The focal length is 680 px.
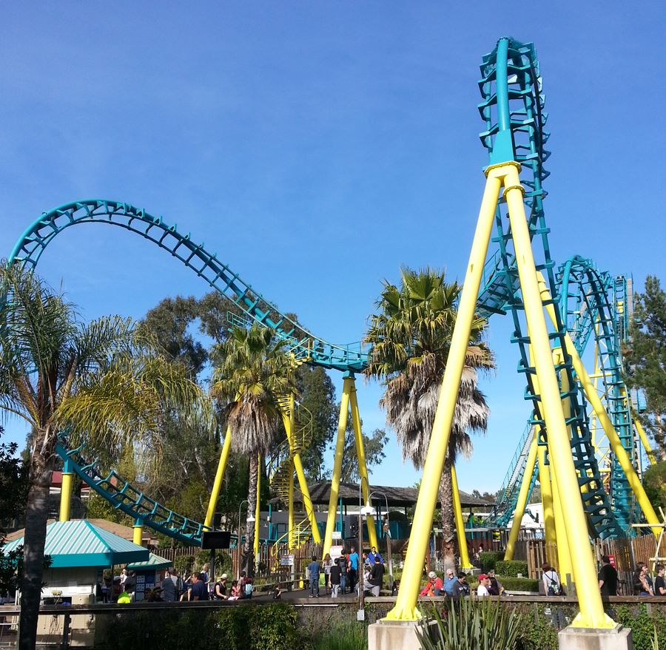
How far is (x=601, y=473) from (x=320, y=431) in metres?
24.5

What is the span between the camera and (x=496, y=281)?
19500 millimetres

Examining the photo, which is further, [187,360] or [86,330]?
[187,360]

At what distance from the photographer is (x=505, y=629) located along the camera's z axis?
29.3ft

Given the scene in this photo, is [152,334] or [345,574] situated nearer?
[152,334]

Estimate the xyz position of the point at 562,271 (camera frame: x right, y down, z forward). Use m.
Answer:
(8.05, -1.90, 23.78)

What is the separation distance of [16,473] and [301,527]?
941 inches

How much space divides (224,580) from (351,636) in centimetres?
581

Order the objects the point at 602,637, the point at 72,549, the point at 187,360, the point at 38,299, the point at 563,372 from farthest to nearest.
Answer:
1. the point at 187,360
2. the point at 563,372
3. the point at 72,549
4. the point at 38,299
5. the point at 602,637

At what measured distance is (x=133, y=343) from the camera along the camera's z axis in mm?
11047

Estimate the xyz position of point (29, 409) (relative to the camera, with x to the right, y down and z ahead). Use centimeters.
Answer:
(-463, 128, 1030)

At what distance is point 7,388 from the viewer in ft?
33.1

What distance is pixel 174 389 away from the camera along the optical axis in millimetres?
10602

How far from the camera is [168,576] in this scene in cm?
1505

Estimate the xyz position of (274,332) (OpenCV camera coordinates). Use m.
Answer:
(-2.22, 0.28, 25.88)

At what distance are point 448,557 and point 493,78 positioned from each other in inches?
478

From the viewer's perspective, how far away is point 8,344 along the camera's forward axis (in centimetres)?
999

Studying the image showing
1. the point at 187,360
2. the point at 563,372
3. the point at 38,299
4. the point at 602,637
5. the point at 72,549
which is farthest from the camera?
the point at 187,360

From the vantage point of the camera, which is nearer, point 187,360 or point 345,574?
point 345,574

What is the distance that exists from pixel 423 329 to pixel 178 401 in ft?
34.9

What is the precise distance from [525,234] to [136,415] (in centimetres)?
677

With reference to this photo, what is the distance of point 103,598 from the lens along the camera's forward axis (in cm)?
1847

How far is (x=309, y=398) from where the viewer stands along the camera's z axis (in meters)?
51.6
